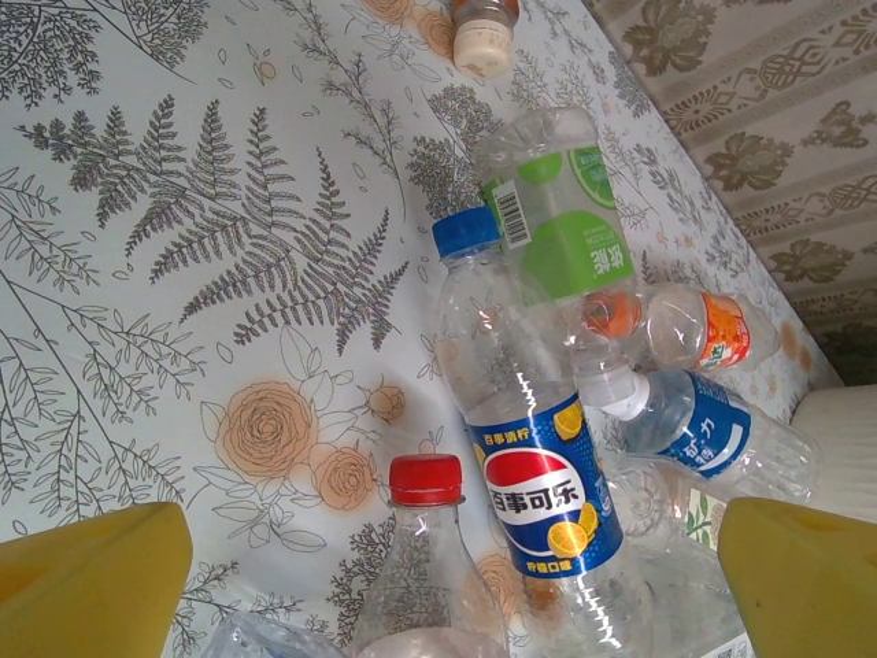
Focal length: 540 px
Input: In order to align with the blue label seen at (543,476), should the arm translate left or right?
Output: right
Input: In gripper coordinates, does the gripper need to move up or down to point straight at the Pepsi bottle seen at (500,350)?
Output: down
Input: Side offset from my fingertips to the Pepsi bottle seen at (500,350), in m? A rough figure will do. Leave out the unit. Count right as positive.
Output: 0.02
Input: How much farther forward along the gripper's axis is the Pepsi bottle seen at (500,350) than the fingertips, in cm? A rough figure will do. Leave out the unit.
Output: 14
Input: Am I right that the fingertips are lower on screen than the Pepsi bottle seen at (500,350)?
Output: yes
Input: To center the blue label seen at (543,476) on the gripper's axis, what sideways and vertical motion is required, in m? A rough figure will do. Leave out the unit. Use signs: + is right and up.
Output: [0.04, -0.09]
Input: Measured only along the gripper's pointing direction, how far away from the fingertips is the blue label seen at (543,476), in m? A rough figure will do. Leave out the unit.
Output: 0.11
